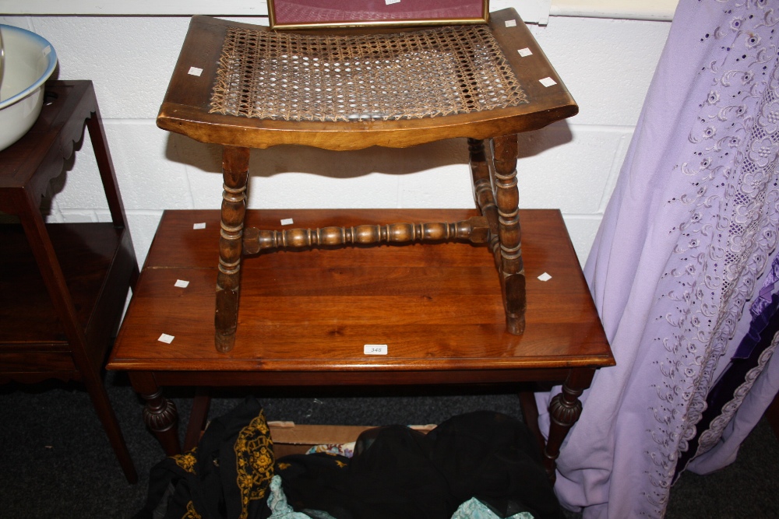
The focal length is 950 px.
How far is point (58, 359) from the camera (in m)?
1.436
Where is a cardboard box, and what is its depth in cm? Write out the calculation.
Position in the image: (315, 436)
Edge pixels: (273, 439), (435, 426)
Span in pixels = sqrt((435 - 273)^2 + (439 - 426)^2) = 163 px
True span: about 28.1 cm
Depth = focal length * true span / span in pixels = 950 * 28.1 / 163 = 163.8 cm
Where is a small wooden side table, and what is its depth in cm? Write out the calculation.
Position in the image: (357, 318)
Edge pixels: (123, 322), (598, 318)
Span in pixels = sqrt((598 - 123)^2 + (322 - 318)^2) = 475 px
True span: about 71.6 cm
Depth = focal length * true span / span in pixels = 950 * 71.6 / 475 = 143.2 cm
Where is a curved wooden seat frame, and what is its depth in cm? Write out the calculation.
Position in the image: (366, 134)
Edge pixels: (157, 124), (572, 115)
Span in pixels = sqrt((572 - 157)^2 + (124 - 115)^2) = 415 px
True span: about 54.3 cm
Depth = focal length * true span / span in pixels = 950 * 54.3 / 415 = 124.3 cm
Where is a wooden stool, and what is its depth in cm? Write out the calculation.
Position in the image: (363, 115)
Edge pixels: (157, 118), (572, 115)
Span in pixels = sqrt((572 - 157)^2 + (118 - 115)^2) = 415 px
True span: about 54.6 cm
Depth = focal length * true span / span in pixels = 950 * 54.6 / 415 = 125.0 cm
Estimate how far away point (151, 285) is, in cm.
146.7
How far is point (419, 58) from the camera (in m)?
1.304
